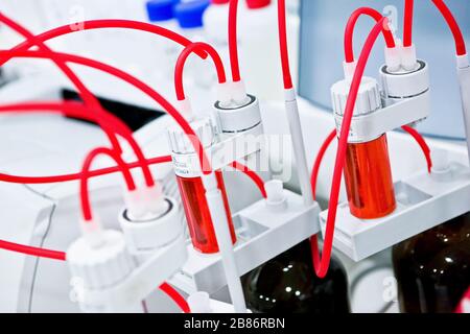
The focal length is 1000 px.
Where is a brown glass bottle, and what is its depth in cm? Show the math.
Pixel: (297, 285)
Endpoints: (243, 283), (347, 287)
Size in the image = sqrt((347 - 243)^2 + (287 - 283)^2) = 104 px
Actual size: about 7.2 cm
Depth = focal length * actual size / size in the image = 1000 * 7.2 / 104 = 69.2 cm
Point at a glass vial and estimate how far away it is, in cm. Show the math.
Pixel: (196, 186)
Endpoints: (191, 123), (208, 253)
Size in the image = sqrt((208 - 191)^2 + (253 - 123)^2) = 131 px
Actual size: about 8.1 cm
Depth = focal length * actual size / size in the image = 1000 * 8.1 / 131 = 61.8 cm
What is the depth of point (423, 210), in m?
0.63
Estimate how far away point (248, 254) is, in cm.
63.2
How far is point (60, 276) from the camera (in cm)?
76.6
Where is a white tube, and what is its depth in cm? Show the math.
Pixel: (225, 241)
Endpoints: (209, 174), (241, 312)
Size in the image = sqrt((241 - 209)^2 + (312 - 174)^2) = 142 px
Actual size: about 8.2 cm
Depth = focal length * actual size / size in the image = 1000 * 8.2 / 142 = 57.7 cm
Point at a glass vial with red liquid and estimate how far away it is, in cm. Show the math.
Pixel: (365, 154)
Endpoints: (348, 80), (375, 218)
Size in the image = sqrt((375 - 348)^2 + (218 - 80)^2) = 141 px
Actual size: about 8.7 cm
Depth = focal length * actual size / size in the image = 1000 * 8.7 / 141 = 61.7 cm
